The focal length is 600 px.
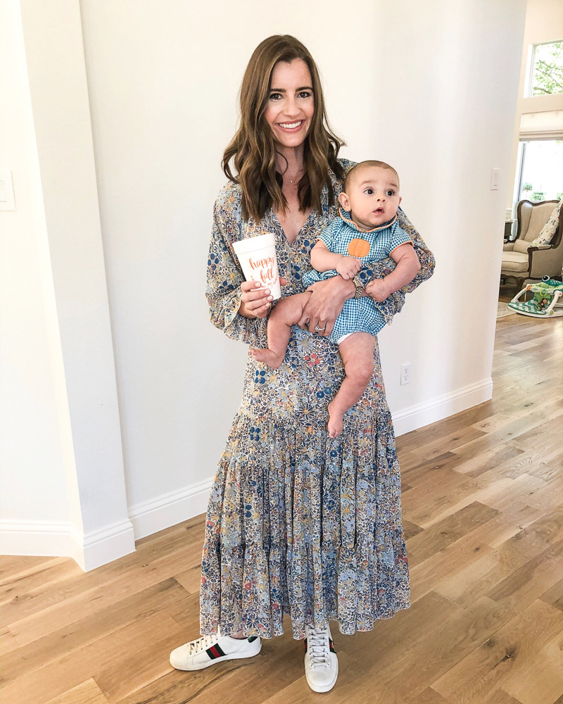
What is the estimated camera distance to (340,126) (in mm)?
2434

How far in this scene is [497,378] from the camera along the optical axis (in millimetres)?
3930

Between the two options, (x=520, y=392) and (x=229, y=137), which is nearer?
(x=229, y=137)

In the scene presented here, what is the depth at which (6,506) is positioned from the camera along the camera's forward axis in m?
2.08

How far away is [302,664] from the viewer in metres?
1.63

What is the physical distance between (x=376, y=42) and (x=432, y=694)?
232cm

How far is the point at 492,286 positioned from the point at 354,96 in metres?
1.48

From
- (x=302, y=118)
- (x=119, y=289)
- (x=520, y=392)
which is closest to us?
(x=302, y=118)

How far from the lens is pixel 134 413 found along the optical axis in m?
2.11

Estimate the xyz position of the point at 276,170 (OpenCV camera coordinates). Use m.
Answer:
(-0.01, -0.41, 1.35)

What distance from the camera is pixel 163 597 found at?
1895mm

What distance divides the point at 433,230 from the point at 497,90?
0.81 m

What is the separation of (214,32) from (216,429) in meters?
1.40

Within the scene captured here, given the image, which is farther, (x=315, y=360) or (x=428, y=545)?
(x=428, y=545)

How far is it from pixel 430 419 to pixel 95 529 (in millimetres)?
1878

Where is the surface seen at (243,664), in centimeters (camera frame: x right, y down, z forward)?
(-10, 84, 163)

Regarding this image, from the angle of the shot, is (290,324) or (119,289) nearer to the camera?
(290,324)

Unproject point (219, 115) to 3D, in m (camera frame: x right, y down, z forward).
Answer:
(-0.21, -0.81, 2.06)

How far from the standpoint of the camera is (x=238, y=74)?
2068mm

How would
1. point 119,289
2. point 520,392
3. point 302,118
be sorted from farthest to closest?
point 520,392, point 119,289, point 302,118

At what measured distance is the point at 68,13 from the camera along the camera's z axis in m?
1.64

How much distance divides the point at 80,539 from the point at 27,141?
127 centimetres

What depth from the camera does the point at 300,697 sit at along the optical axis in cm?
152
